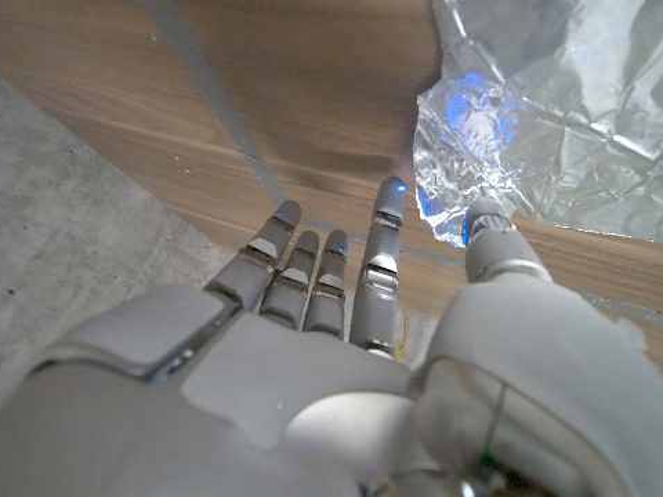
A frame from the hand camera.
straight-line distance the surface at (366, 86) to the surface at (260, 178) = 14.3 centimetres
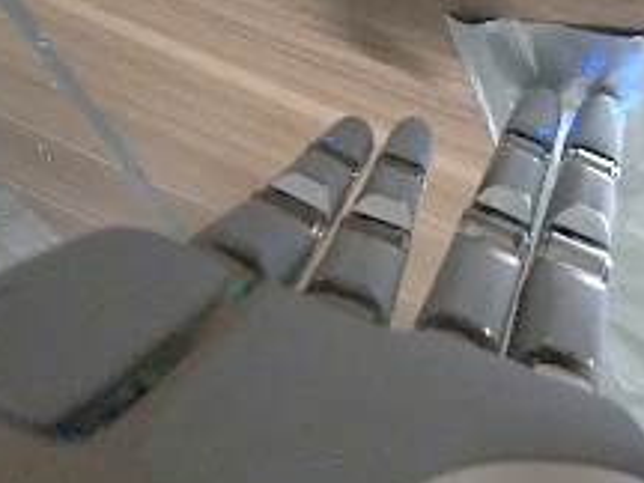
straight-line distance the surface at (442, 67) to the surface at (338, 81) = 5.2 centimetres
